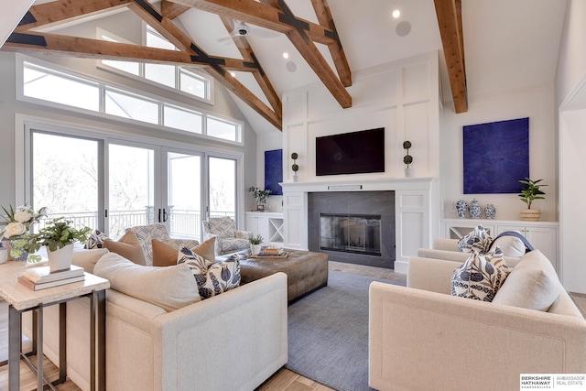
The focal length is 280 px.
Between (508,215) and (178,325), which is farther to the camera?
(508,215)

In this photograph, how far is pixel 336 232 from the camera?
5.64 m

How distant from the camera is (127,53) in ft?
12.6

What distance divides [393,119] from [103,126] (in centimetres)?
493

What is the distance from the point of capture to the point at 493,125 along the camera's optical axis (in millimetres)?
4805

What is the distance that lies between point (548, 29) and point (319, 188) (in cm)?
408

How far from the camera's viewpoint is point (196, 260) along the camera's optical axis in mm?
1765

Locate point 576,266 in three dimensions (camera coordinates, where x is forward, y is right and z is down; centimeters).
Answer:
(364, 365, 92)

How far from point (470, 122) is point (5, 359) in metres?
6.62

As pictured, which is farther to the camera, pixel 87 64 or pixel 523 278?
pixel 87 64

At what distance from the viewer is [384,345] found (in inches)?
66.6

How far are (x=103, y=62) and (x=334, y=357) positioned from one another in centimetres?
549

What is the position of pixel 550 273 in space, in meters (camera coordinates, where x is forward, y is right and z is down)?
(1.54, 1.40, 0.42)

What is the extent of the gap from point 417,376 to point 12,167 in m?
5.22

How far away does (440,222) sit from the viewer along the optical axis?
15.8 feet

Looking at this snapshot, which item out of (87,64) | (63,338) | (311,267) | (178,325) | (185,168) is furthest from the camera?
(185,168)

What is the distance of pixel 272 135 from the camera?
24.3ft

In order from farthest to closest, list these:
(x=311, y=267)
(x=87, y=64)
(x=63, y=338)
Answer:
(x=87, y=64) > (x=311, y=267) > (x=63, y=338)

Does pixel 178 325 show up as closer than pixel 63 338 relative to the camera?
Yes

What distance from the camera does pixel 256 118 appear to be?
723 cm

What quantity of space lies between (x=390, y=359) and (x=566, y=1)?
4.94 metres

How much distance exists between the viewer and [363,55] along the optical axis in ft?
16.5

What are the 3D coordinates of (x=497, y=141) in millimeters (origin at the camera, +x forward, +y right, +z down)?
(4766, 3453, -912)
